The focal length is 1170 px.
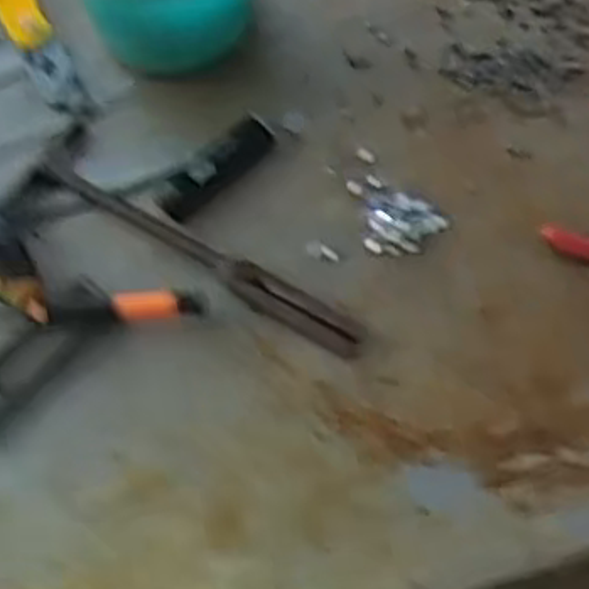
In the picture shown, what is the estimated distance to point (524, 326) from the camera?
0.655 meters

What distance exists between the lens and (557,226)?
26.42 inches

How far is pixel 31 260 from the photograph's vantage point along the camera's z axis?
66.5cm

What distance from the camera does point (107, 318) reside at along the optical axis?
65.5 cm

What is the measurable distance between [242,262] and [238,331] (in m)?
0.042

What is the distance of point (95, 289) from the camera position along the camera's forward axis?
65.8cm

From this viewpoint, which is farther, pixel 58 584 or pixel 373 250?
pixel 373 250

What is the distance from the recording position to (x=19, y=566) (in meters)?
0.611

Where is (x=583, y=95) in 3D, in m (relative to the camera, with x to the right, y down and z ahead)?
(0.176, -0.121, 0.714)

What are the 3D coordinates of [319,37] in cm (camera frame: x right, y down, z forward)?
(1.6, -16.2, 73.4)

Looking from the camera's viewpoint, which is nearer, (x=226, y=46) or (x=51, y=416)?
(x=51, y=416)

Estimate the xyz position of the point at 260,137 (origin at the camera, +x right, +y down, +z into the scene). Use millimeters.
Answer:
(-20, -95, 705)

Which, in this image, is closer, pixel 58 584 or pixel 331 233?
pixel 58 584

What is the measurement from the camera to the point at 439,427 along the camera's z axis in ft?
2.093

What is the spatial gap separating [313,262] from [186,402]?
109 mm

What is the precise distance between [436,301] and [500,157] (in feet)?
0.338

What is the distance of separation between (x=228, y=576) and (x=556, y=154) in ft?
1.021

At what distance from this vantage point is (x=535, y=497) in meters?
0.623

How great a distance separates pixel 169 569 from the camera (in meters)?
0.612

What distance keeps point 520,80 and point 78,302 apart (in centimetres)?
30.1

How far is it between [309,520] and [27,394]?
0.554ft
